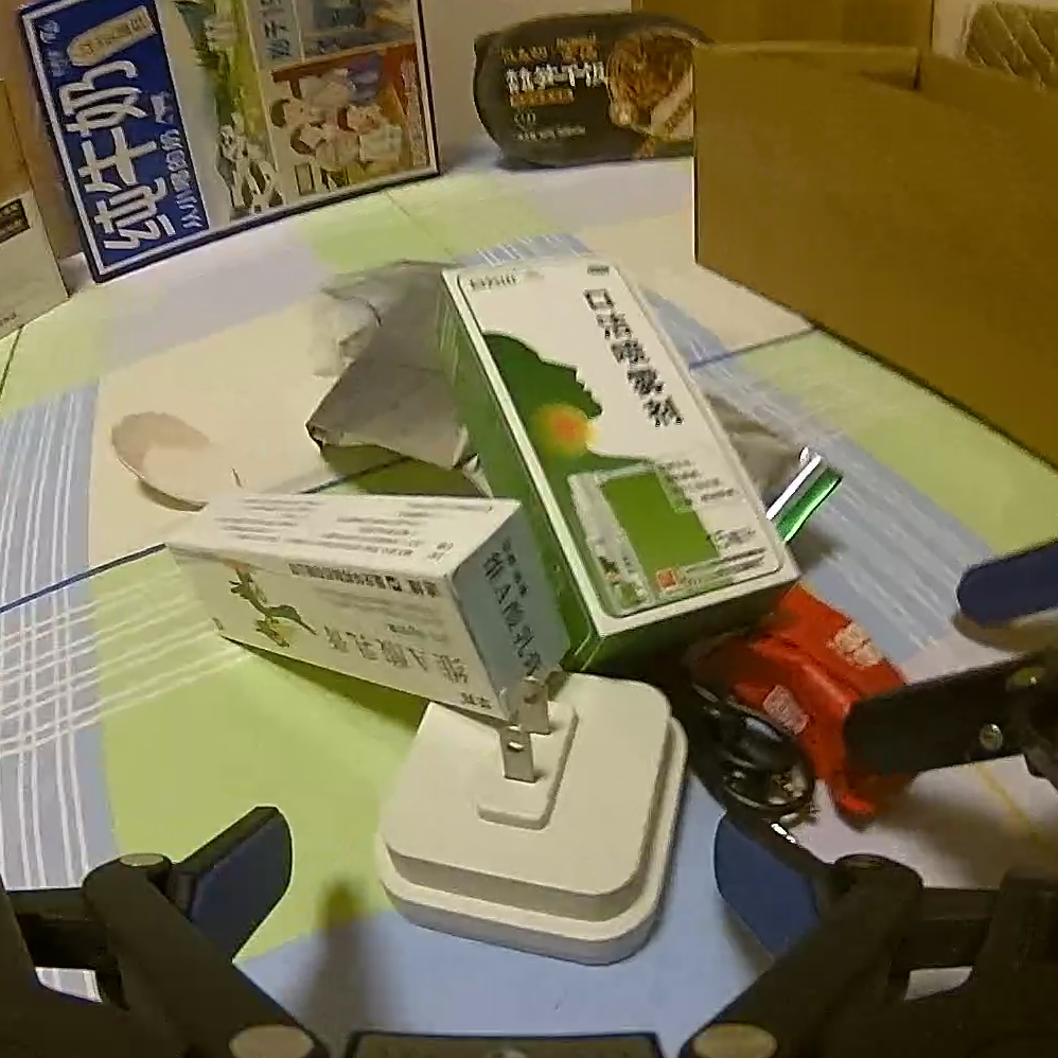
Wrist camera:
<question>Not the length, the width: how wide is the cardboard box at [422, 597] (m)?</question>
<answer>Approximately 0.044 m.</answer>
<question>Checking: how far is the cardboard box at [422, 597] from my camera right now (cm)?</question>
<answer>I'd estimate 15.4 cm.</answer>
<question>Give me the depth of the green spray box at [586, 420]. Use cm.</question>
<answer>Close to 18.8 cm.</answer>
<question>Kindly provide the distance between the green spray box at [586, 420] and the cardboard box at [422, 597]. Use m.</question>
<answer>Looks like 0.067 m.</answer>
